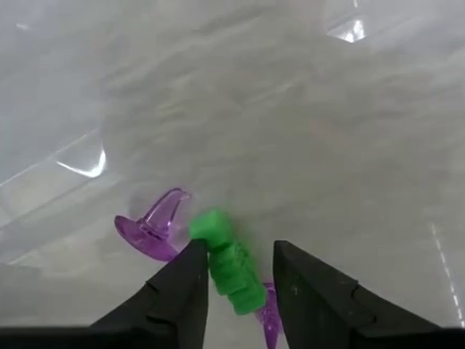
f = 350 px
Query: Vertically, in the gripper's view, how far is the green trinket at <226, 267> from the jaws' center line? Answer in a sentence.
Result: Aligning the fingers with the green trinket at <226, 267>, as seen in the wrist camera, takes a vertical move of 0.002 metres down.
Query: How far sideways must you move the gripper to be aligned with the green trinket at <226, 267>? Answer in a sentence.
Result: Taken left-right from the claw, the green trinket at <226, 267> is located 0.005 metres to the left.
Query: For alignment with the purple witch-hat trinket at <152, 226>, what lateral step should the arm take? Answer in a sentence.
Result: The left-right offset of the purple witch-hat trinket at <152, 226> with respect to the end effector is 0.030 metres to the left.
Query: How far should the end effector advance along its axis to be level with the purple witch-hat trinket at <152, 226>? Answer in a sentence.
Result: The purple witch-hat trinket at <152, 226> lies ahead of the gripper tips, along the gripper axis, by 0.010 metres.
